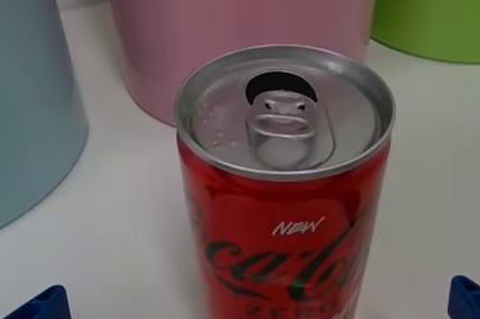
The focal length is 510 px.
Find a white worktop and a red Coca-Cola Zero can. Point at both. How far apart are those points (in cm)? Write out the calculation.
White worktop: pixel (472, 162), depth ≈ 25.2 cm
Red Coca-Cola Zero can: pixel (284, 218), depth ≈ 10.9 cm
Offset across the image ≈ 10.0 cm
Depth offset = 25.2 - 10.9 = 14.3 cm
Straight-line distance = √(offset across the image² + depth offset²) = √(10.0² + 14.3²) = 17.4 cm
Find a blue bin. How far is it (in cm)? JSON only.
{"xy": [0, 8], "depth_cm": 18.5}
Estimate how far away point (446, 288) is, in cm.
19.6
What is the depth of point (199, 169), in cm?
11.0
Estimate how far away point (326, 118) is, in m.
0.118
